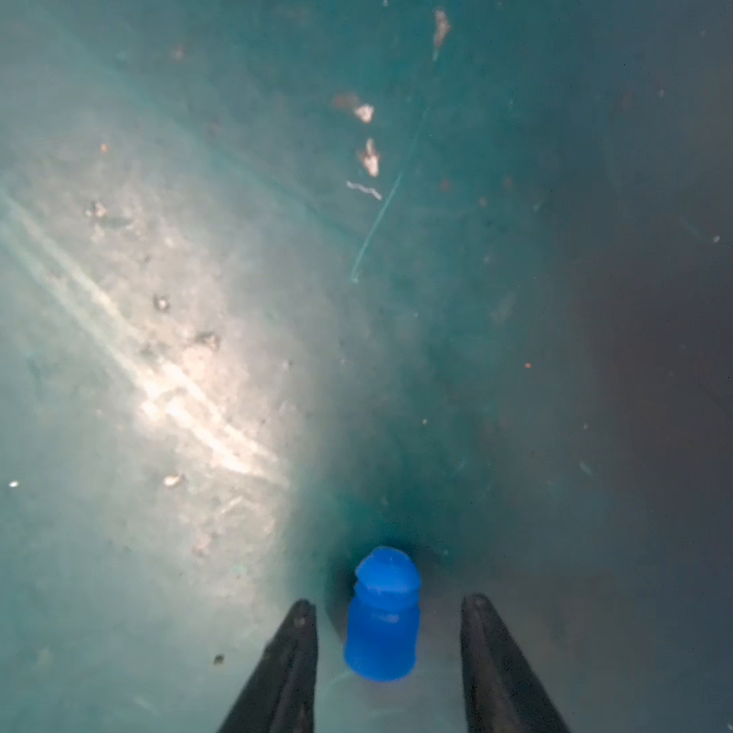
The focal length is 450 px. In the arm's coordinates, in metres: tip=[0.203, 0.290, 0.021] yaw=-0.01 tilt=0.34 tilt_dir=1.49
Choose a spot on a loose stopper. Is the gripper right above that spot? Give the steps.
Loose stopper: pixel (380, 618)
Spot straight below the gripper: (382, 630)
Error right in the image ~ -0.001 m
Error up in the image ~ 0.004 m
Image right, in the arm's axes = (cos(yaw), sin(yaw)) = (cos(-0.01), sin(-0.01)) = (1.000, -0.010)
Image up, in the arm's axes = (-sin(yaw), cos(yaw)) = (0.010, 1.000)
Move = error right * image right + error up * image up = -0.001 * (1.000, -0.010) + 0.004 * (0.010, 1.000) = (-0.001, 0.004) m
New position = tip + move = (0.203, 0.290) + (-0.001, 0.004) = (0.202, 0.294) m
Distance to move = sqrt((-0.001)**2 + 0.004**2) = 0.004 m
Lined up (within 0.02 m)? 0.004 < 0.02, so yes
